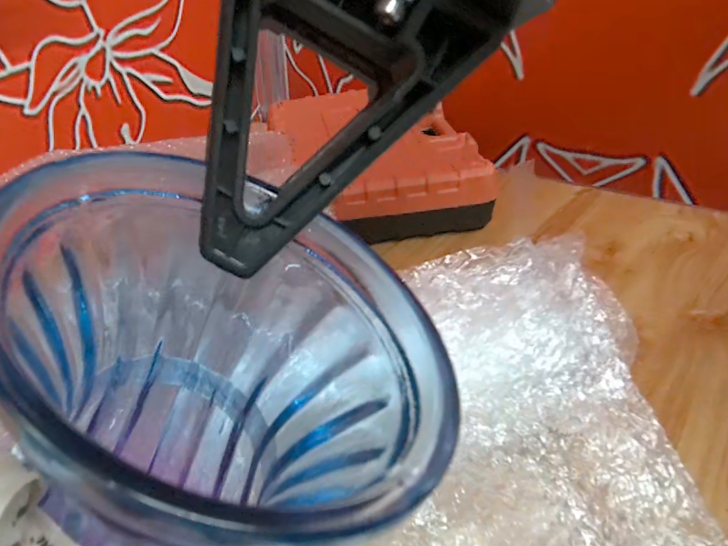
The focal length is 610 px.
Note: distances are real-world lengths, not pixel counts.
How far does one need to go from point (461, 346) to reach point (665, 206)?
367mm

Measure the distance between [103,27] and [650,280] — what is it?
1.964 ft

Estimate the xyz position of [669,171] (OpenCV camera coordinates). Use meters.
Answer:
(0.288, -0.090, 0.690)

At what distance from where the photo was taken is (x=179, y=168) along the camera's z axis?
152mm

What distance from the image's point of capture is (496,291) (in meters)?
0.322

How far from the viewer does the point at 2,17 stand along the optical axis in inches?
22.79

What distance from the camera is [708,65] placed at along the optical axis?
0.637 meters

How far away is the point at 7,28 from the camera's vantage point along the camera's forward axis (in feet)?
1.922

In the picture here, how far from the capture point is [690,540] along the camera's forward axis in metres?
0.320

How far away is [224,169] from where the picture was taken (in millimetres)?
142

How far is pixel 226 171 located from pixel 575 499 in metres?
0.273

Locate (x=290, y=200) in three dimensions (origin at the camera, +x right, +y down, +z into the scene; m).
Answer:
(-0.018, -0.016, 0.143)

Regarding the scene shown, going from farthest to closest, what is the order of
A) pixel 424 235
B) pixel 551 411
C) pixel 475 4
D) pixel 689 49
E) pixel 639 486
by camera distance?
pixel 689 49
pixel 424 235
pixel 639 486
pixel 551 411
pixel 475 4

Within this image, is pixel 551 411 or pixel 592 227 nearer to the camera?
pixel 551 411

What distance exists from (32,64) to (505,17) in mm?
639

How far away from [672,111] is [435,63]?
0.600m

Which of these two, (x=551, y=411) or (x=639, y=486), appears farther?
(x=639, y=486)

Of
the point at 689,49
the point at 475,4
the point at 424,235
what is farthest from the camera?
the point at 689,49

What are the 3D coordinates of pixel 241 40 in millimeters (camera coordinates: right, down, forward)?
(-28, -47, 134)

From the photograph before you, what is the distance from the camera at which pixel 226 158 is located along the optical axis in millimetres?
142

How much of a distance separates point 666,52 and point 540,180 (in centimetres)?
14.7

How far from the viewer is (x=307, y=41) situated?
15.4cm

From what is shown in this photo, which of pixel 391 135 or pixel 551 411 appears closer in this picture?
pixel 391 135
